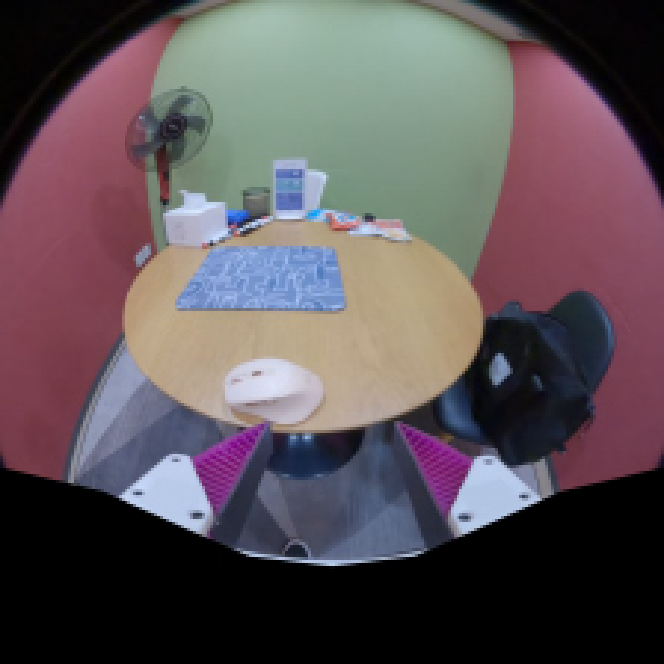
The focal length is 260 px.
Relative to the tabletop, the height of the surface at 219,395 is zero inches.
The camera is ten inches above the tabletop.
